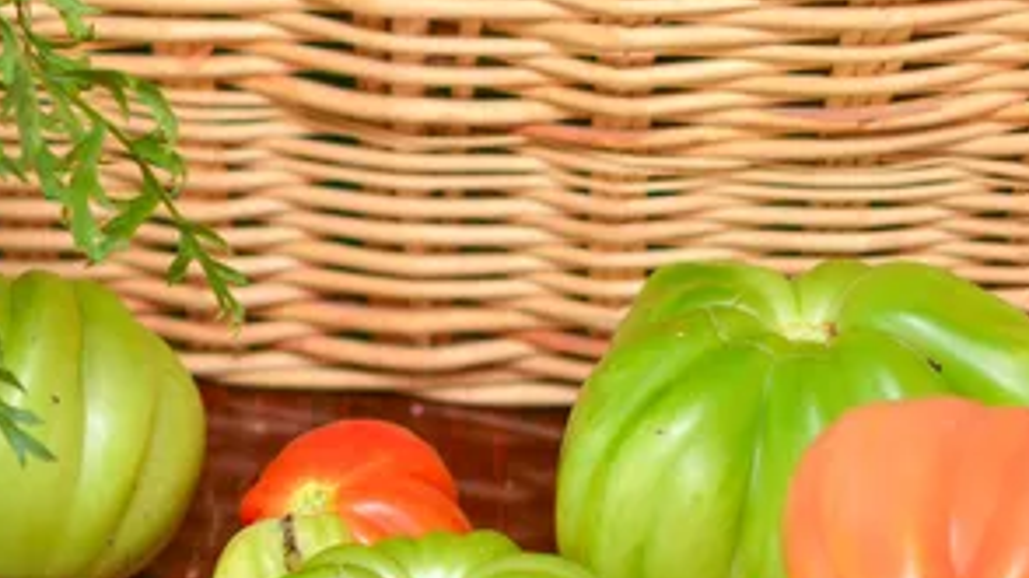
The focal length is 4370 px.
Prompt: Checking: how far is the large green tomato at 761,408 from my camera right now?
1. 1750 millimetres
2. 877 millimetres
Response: 2

